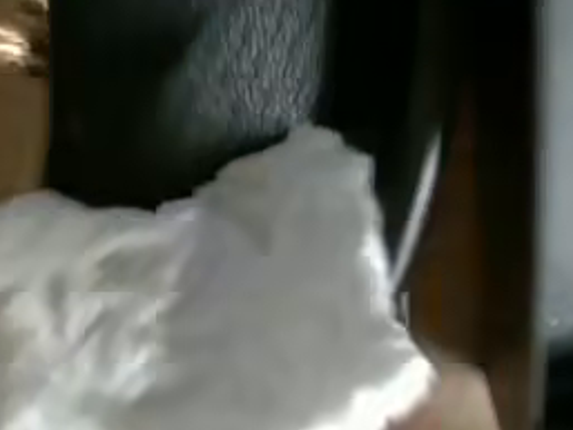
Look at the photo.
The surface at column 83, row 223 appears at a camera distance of 125 millimeters.
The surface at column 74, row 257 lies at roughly 122 millimeters from the camera.
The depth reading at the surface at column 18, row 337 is 117 millimeters.
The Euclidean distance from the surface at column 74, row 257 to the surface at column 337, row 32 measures 62 millimeters.
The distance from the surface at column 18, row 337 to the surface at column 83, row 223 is 22 millimeters.
